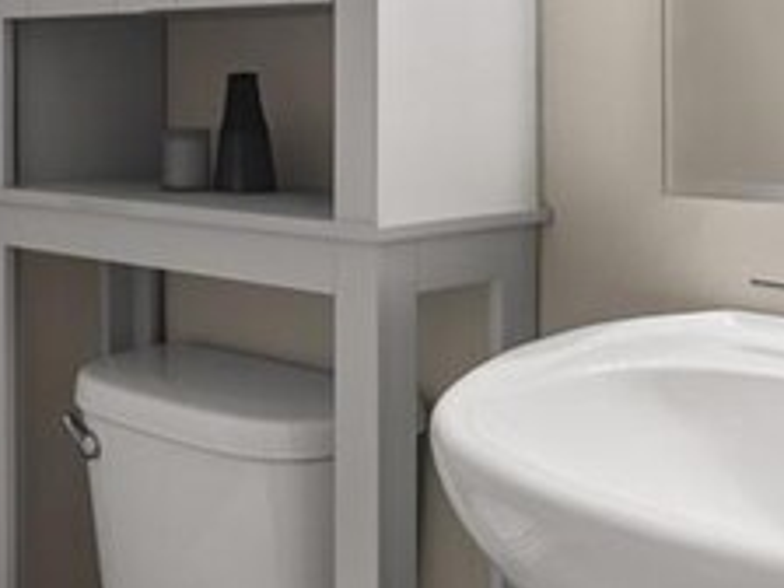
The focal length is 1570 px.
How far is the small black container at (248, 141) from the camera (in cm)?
178.2
